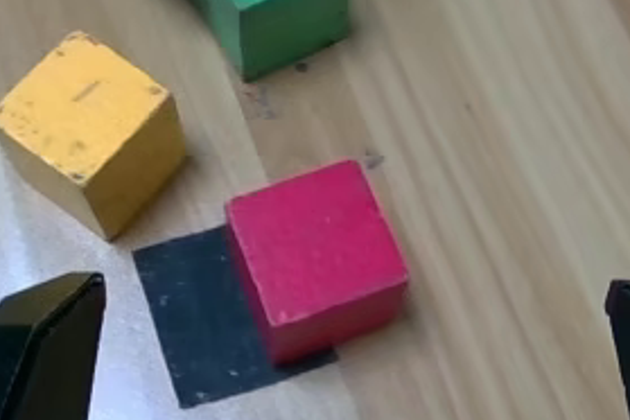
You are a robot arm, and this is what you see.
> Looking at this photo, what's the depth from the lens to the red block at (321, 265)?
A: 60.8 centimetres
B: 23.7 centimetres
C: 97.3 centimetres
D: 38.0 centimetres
B
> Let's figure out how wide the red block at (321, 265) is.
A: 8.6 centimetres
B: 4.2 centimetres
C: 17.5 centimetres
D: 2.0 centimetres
B
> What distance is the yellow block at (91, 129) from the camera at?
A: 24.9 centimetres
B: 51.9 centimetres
A
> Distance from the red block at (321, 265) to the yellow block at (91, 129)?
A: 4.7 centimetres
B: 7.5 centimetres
B
